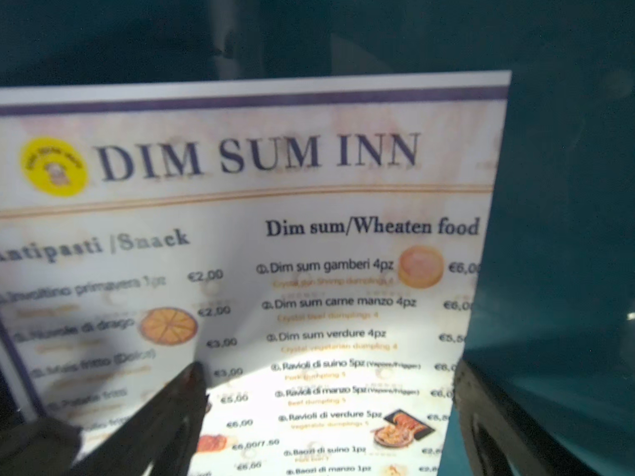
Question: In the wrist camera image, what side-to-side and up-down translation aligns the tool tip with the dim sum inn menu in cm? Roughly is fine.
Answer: Left by 2 cm and up by 5 cm.

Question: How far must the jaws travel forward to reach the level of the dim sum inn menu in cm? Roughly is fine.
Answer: About 1 cm.

